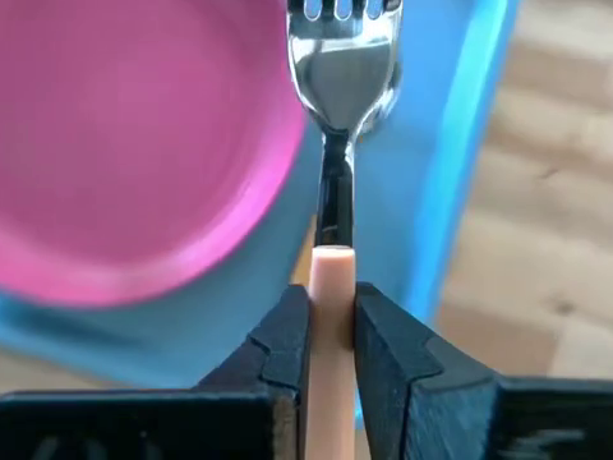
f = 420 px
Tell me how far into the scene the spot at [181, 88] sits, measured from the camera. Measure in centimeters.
Depth: 26.4 centimeters.
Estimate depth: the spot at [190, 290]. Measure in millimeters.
267 millimeters or so.
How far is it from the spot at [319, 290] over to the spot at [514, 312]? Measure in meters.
Just about 0.228 meters.
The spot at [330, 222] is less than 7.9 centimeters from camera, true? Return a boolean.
False
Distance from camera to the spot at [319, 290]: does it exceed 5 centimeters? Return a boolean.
True
